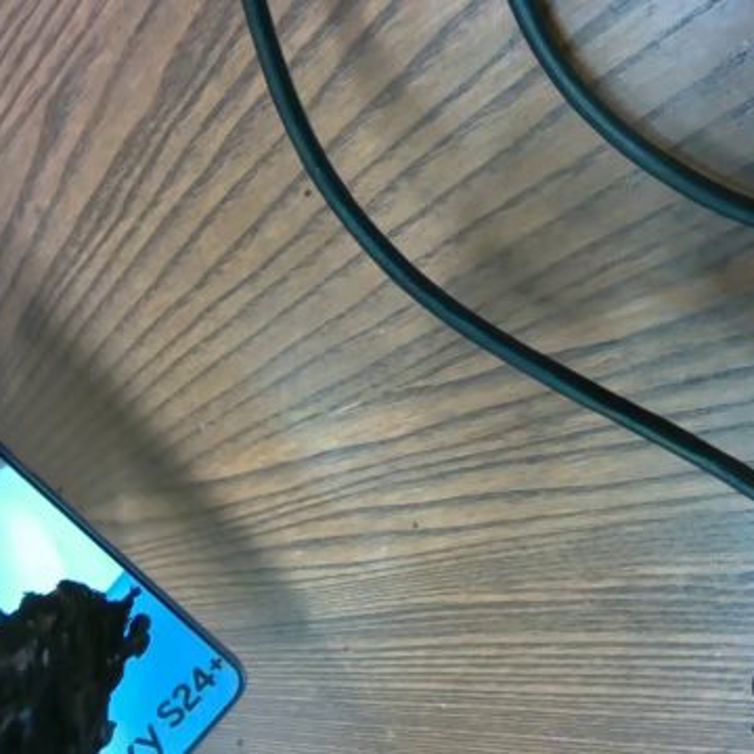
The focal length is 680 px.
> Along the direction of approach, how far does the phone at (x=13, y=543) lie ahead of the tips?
About 9.3 centimeters along the axis.
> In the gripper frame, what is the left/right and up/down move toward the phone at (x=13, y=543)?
It's 13.5 centimeters left and 6.1 centimeters down in the gripper's frame.
